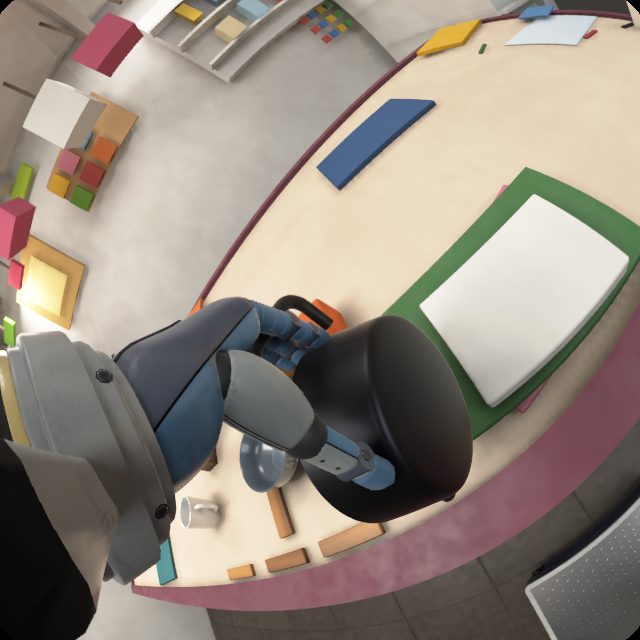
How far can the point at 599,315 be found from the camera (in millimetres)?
162

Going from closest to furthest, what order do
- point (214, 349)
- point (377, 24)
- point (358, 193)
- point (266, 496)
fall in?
point (214, 349) < point (266, 496) < point (358, 193) < point (377, 24)

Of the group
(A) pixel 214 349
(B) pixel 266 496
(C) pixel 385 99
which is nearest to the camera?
(A) pixel 214 349

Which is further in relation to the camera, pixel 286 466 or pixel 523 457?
pixel 286 466

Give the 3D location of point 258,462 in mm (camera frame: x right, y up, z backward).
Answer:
(-122, -282, -467)

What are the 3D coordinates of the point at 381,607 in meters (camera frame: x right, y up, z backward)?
(0.296, -1.383, -0.718)

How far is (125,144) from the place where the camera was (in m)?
1.425

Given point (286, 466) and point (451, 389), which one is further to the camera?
point (286, 466)

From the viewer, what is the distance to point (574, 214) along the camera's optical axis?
20.4 centimetres

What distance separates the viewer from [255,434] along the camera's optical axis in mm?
79

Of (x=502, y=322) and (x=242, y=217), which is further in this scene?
(x=242, y=217)

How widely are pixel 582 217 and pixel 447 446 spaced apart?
31.9 cm

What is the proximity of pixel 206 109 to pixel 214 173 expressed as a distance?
1.888ft

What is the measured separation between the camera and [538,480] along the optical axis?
0.160 metres

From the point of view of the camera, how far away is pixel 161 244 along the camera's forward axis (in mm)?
2053

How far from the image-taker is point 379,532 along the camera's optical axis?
261 mm

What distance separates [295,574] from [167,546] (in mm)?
805

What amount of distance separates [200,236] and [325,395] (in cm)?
241.8

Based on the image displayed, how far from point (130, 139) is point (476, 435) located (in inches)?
102.60

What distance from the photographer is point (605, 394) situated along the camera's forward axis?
0.140 metres

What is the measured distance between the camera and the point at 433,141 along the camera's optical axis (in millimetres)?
504

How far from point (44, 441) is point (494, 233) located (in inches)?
16.02

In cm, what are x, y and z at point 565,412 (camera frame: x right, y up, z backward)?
(23.6, -8.9, -16.8)
